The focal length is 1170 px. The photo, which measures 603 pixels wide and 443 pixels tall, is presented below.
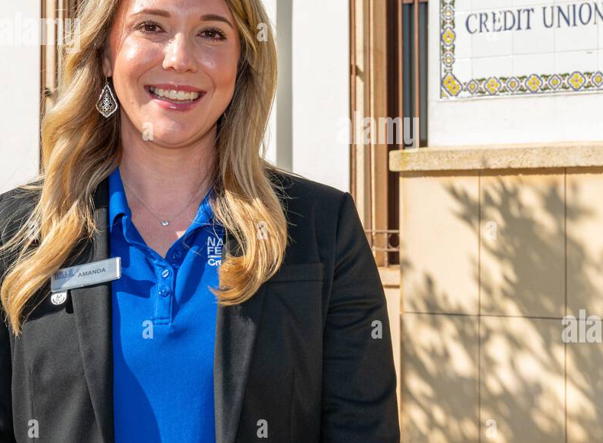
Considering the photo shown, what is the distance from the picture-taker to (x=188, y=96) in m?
2.35

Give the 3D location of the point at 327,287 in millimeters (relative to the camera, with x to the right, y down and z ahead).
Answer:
(52, 128, 2299)

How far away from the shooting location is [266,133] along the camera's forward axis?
251 centimetres

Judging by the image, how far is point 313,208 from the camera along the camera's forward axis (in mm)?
2350

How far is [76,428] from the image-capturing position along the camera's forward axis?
2175mm

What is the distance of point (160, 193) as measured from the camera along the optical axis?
244cm

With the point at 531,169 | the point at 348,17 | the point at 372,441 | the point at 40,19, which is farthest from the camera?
the point at 40,19

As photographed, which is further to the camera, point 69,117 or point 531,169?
point 531,169

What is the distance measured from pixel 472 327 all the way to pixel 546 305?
16.4 inches

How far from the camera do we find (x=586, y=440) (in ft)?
16.8

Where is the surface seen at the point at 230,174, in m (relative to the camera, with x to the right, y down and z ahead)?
(-0.14, -0.10, 2.39)

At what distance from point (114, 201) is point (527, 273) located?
326 cm

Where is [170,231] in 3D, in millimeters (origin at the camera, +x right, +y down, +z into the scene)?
(-264, 20, 2399)

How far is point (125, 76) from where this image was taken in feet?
7.82

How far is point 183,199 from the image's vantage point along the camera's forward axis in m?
2.43

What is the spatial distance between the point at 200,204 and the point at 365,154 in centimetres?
508

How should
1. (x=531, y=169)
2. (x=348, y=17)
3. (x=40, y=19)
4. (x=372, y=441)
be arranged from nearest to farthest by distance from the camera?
(x=372, y=441)
(x=531, y=169)
(x=348, y=17)
(x=40, y=19)

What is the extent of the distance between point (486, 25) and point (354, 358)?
3676 mm

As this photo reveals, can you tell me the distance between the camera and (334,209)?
2.36 meters

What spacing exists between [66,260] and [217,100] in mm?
429

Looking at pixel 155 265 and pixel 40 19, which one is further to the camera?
pixel 40 19

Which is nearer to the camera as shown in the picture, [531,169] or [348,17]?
[531,169]

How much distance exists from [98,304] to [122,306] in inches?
2.2
